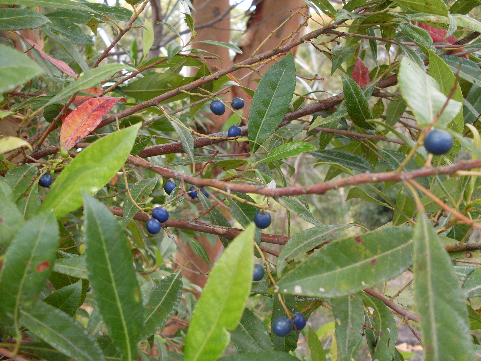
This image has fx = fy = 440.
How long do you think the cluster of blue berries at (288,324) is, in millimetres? The physical length of the cluster of blue berries at (288,324) comes to roughly 19 millimetres.
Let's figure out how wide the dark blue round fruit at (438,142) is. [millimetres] Edge to edge, the dark blue round fruit at (438,142) spans 10 millimetres.
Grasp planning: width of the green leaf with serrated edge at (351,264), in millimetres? The green leaf with serrated edge at (351,264) is roughly 24 millimetres across.
